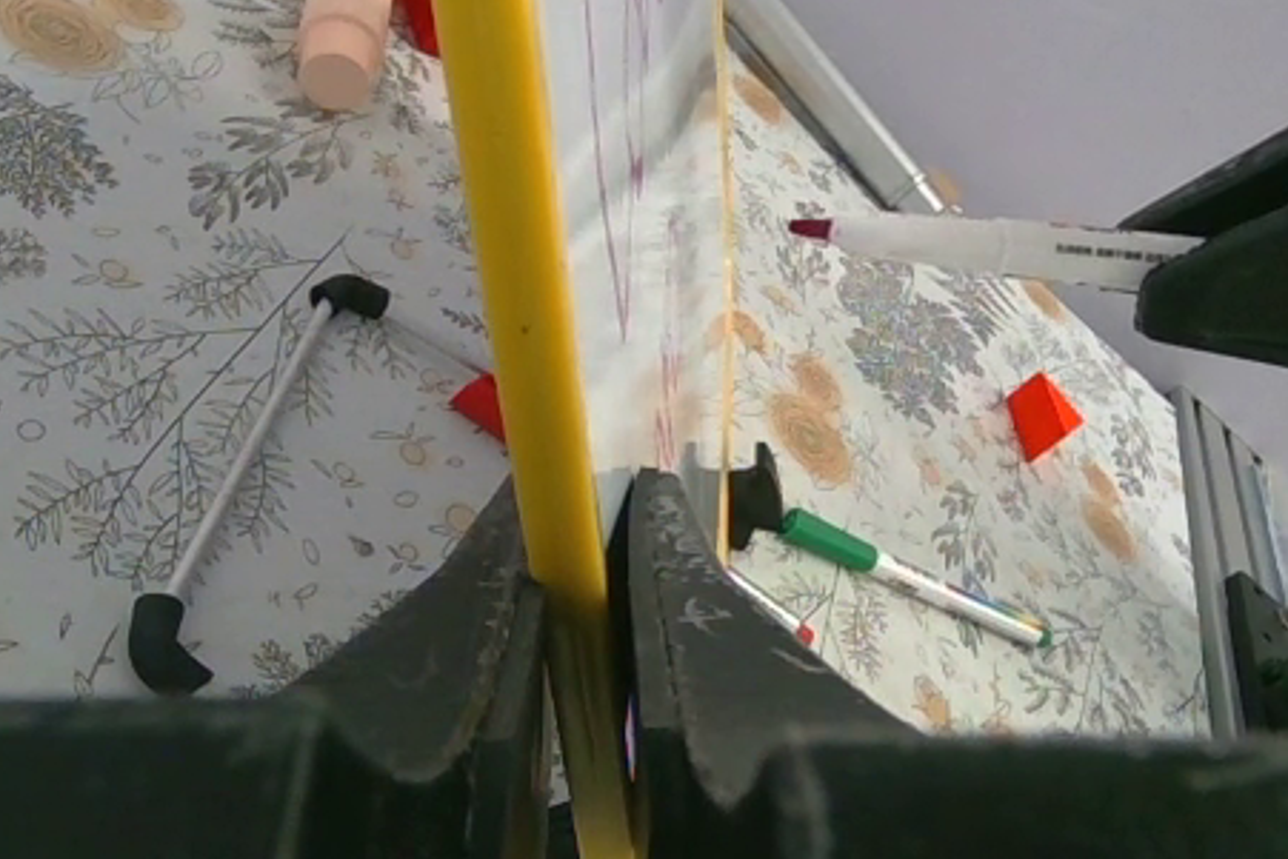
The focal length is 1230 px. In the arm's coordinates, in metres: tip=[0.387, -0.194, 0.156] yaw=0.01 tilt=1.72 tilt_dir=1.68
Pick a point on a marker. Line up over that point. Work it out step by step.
Marker: pixel (826, 540)
Where the gripper would land: (584, 501)
Gap right in the image ≈ 0.198 m
Gap up in the image ≈ 0.195 m (measured in the arm's xy plane; from this camera angle, the point appears below the landing spot)
Image right, in the arm's axes = (cos(yaw), sin(yaw)) = (cos(0.01), sin(0.01)) = (1.000, 0.010)
Image up, in the arm's axes = (-sin(yaw), cos(yaw)) = (-0.010, 1.000)
Move = gap right × image right + gap up × image up = 0.198 × (1.000, 0.010) + 0.195 × (-0.010, 1.000) = (0.196, 0.197) m
Target = tip + move = (0.387, -0.194) + (0.196, 0.197) = (0.583, 0.003) m
Distance to move = √(0.196² + 0.197²) = 0.278 m
Lined up to begin with (within 0.02 m)? 0.278 ≥ 0.02, so no
